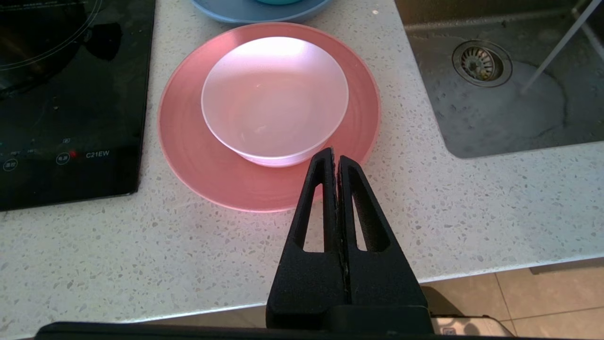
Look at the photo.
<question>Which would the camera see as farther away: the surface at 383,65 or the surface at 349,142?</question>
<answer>the surface at 383,65</answer>
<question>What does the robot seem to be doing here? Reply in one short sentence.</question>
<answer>It seems to be handling or arranging dishes on a kitchen counter.</answer>
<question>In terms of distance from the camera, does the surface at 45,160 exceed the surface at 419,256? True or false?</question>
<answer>true</answer>
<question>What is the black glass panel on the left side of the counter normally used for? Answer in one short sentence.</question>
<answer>It is a cooktop, normally used for heating pots and pans to cook food.</answer>
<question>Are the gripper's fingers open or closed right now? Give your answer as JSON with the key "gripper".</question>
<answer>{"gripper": "closed"}</answer>
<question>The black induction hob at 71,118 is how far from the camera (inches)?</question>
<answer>11.8 inches from the camera.</answer>
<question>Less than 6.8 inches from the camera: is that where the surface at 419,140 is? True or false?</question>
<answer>false</answer>
